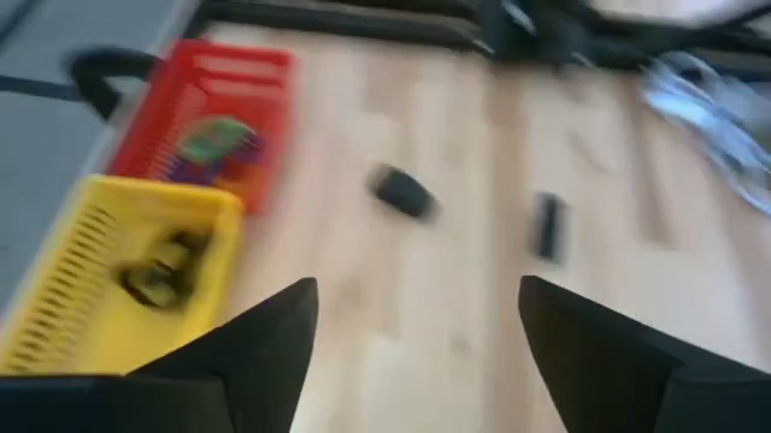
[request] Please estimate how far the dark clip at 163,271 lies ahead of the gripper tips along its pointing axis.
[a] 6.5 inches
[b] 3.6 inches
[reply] a
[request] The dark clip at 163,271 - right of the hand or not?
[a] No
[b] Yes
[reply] a
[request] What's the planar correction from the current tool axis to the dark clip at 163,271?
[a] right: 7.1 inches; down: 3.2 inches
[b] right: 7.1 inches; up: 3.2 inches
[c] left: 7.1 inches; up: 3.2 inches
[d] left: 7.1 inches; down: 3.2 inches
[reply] d
